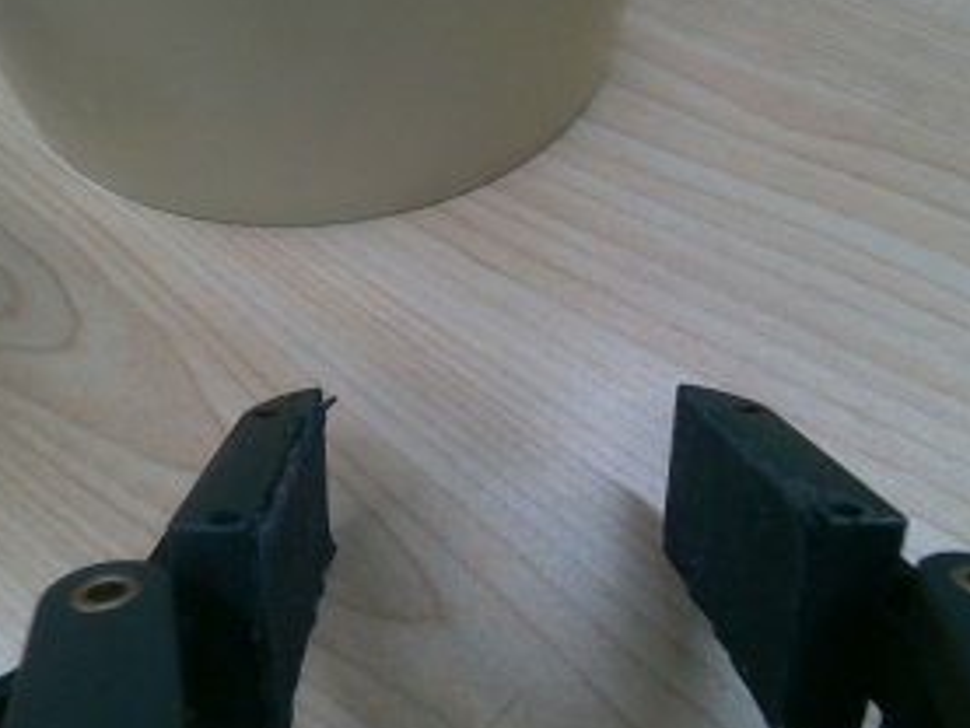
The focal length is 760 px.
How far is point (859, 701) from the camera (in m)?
0.068
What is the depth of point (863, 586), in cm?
6.5
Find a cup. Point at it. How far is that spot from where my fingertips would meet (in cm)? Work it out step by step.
Where the fingertips would meet: at (496, 436), depth ≈ 11.2 cm
Cup: at (299, 99), depth ≈ 11.7 cm
Ahead = object depth − fingertip depth = 11.7 − 11.2 = 0.5 cm
Right of the fingertips ≈ -3.0 cm
Down from the fingertips ≈ -5.1 cm
Total distance = √(ahead² + right² + down²) = √(0.5² + (-3.0)² + (-5.1)²) = 5.9 cm
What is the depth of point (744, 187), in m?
0.146
